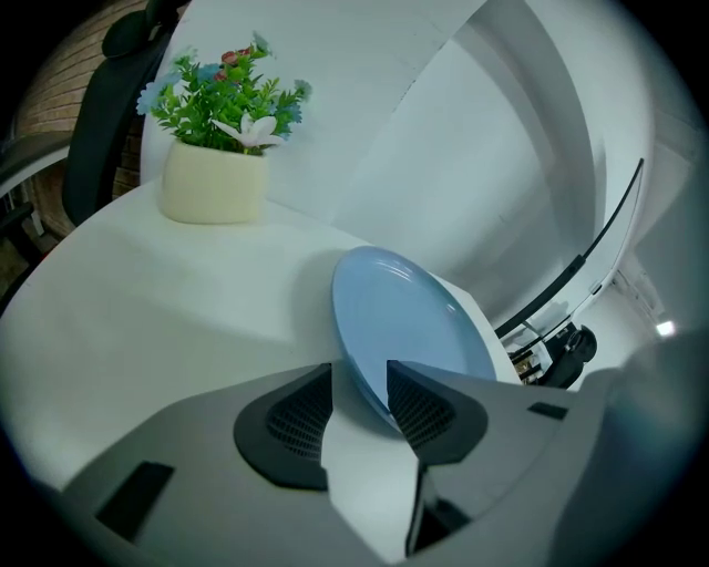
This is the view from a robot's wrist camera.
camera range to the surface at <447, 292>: 0.235 m.
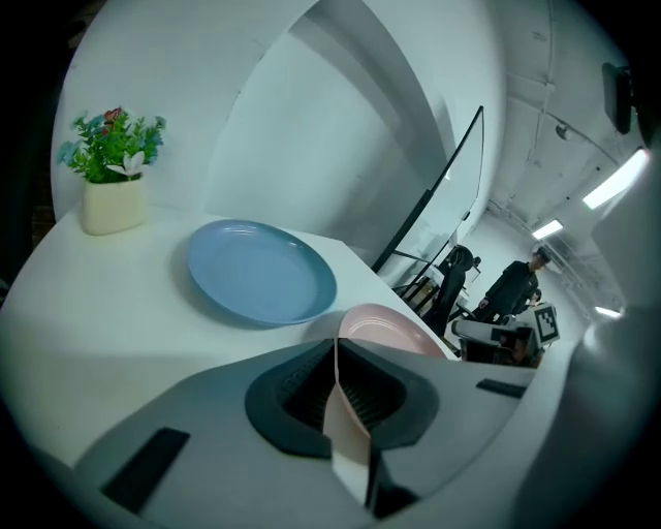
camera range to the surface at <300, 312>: 0.229 m.
